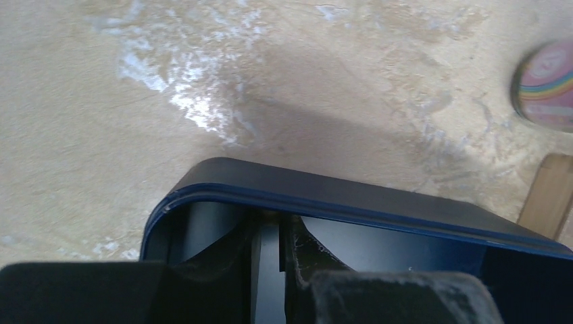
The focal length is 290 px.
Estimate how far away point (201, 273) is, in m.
0.067
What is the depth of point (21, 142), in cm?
13.3
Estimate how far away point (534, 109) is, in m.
0.151
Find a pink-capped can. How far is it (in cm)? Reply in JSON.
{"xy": [542, 84], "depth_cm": 14.3}
